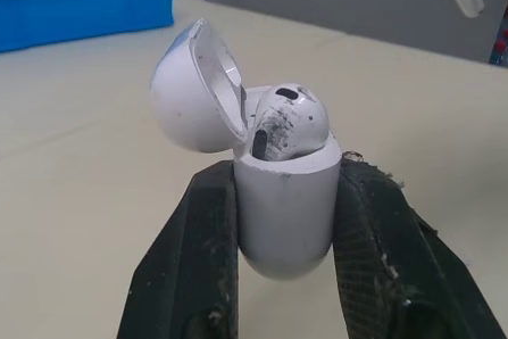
Along the viewing direction, how far away is the earbud seen at (290, 129)? Roughly is fine.

3 inches.

Depth of the lid seen at (197, 91) from the viewer? Roughly is fine.

3 inches.

